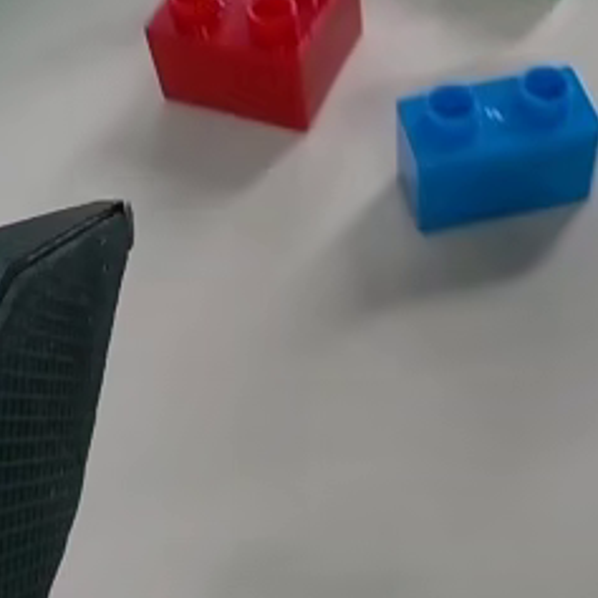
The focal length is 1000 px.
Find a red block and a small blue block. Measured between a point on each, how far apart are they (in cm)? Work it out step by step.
Red block: pixel (253, 36), depth ≈ 18.4 cm
Small blue block: pixel (493, 150), depth ≈ 16.6 cm
Offset in the image plane ≈ 4.8 cm
Depth offset = 18.4 − 16.6 = 1.8 cm
Distance = √(offset in the image plane² + depth offset²) = √(4.8² + 1.8²) = 5.1 cm
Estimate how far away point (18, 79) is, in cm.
20.8
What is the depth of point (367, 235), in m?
0.179
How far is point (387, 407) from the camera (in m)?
0.156
